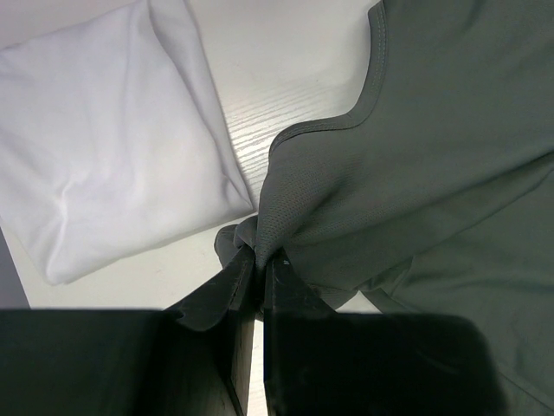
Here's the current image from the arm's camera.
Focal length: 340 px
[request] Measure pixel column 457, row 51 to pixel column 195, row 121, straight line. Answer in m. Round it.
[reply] 0.21 m
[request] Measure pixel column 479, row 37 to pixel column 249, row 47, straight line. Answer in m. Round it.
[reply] 0.18 m
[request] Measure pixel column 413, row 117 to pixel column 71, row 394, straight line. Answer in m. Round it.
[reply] 0.28 m
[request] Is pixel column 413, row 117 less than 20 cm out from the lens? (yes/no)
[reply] no
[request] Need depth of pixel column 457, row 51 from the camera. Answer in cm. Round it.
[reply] 26 cm
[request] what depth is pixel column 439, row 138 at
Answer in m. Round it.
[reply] 0.26 m
